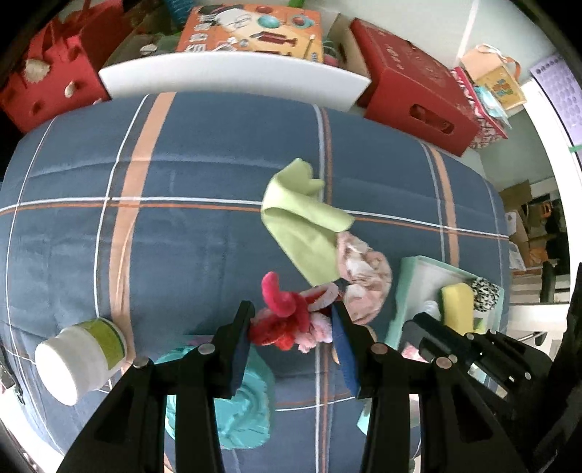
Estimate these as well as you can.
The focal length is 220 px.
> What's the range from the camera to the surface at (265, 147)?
8.9 in.
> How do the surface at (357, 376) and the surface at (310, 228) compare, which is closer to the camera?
The surface at (357, 376).
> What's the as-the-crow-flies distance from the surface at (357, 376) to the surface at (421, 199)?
11.4 in.
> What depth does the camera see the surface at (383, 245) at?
9.7 in.
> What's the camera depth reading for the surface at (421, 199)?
10.9 in.
